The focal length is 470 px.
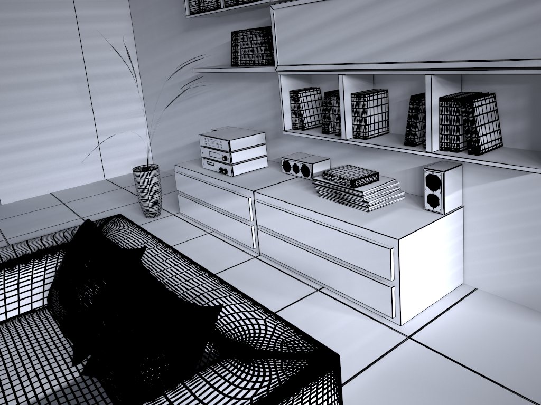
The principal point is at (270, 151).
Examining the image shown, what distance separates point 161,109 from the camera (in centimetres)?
519

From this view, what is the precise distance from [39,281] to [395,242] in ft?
5.35

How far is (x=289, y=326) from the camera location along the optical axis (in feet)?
4.58

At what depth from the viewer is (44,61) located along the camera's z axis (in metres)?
4.82

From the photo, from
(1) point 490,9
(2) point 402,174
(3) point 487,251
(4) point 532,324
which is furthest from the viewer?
(2) point 402,174

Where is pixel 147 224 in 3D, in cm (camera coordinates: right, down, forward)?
(-101, 61, 384)

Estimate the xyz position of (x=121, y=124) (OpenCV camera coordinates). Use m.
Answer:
(-1.73, -0.31, 5.41)

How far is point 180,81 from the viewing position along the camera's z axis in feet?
15.4

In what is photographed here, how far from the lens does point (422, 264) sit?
2281mm

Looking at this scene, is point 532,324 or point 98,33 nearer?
point 532,324

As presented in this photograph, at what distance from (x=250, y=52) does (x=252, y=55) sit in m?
0.03

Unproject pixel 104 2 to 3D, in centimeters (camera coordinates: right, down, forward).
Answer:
(-183, -163, 512)

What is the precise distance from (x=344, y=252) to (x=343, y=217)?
182mm

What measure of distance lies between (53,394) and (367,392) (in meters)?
1.15

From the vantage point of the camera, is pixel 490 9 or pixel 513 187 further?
pixel 513 187

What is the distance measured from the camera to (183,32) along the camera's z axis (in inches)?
175

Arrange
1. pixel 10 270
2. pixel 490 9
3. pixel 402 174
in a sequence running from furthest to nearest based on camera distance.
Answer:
pixel 402 174 > pixel 10 270 > pixel 490 9

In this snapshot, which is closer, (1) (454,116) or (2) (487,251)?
(1) (454,116)

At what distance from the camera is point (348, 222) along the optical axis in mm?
2371

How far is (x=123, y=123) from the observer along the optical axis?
5.42 meters

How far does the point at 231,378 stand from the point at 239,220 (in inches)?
79.7

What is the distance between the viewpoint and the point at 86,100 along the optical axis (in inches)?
202

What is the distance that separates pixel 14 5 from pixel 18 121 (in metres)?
1.15
